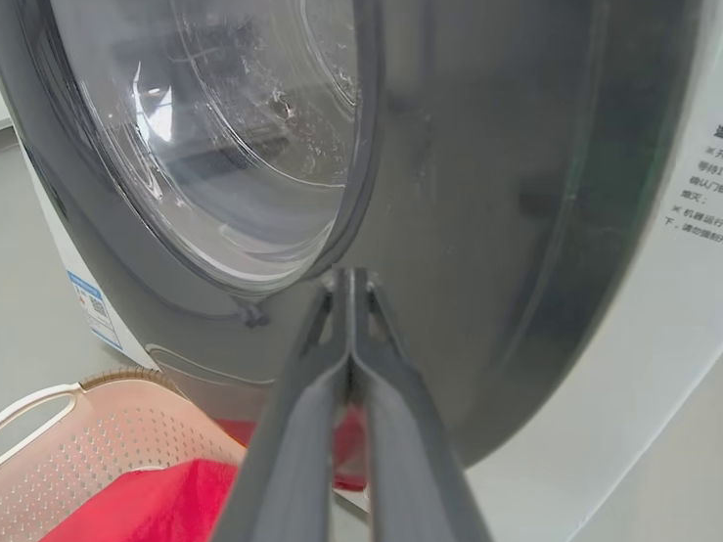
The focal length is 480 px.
Tell me the distance from the viewpoint to the spot at pixel (655, 525). approximately 0.494 m
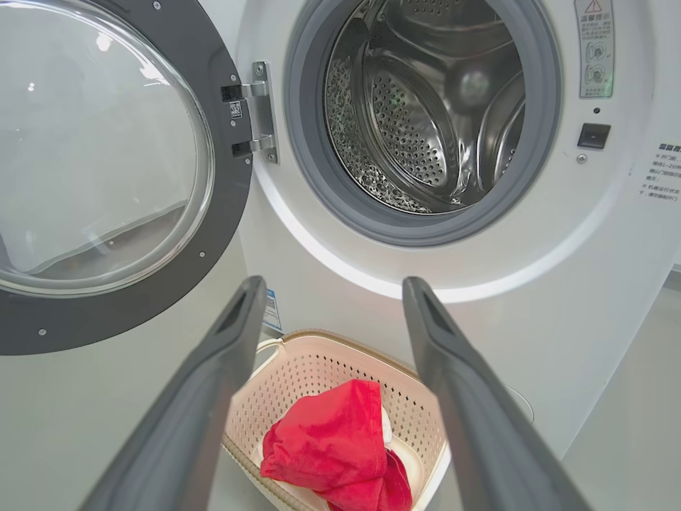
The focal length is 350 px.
Tell me the distance from the viewpoint to the spot at pixel (638, 241). approximately 0.328 m
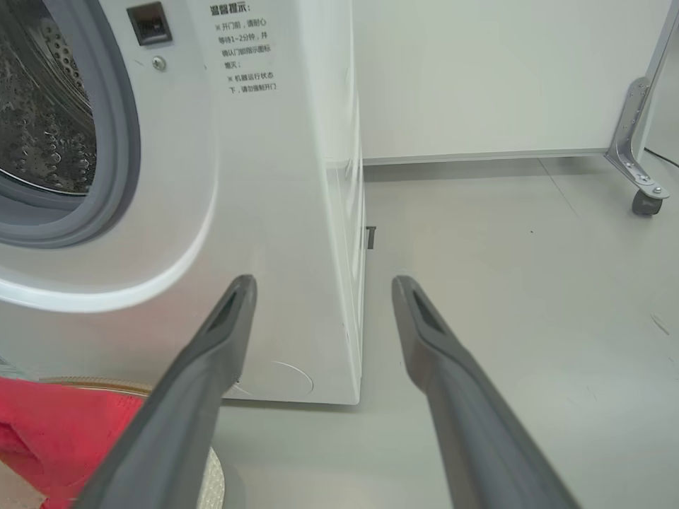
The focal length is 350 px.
Tell me the distance from the viewpoint to the spot at pixel (214, 377). approximately 0.074 m
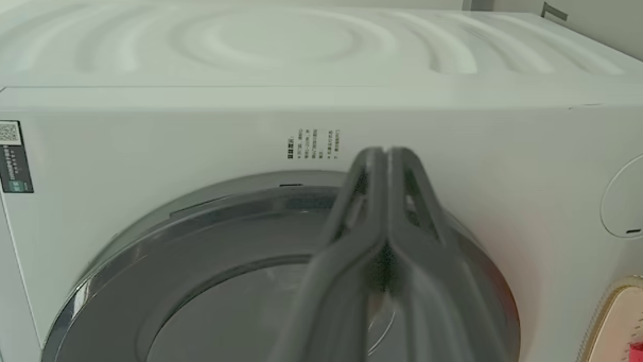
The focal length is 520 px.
Tell me the distance from the viewpoint to the spot at pixel (500, 227). approximately 0.495 m
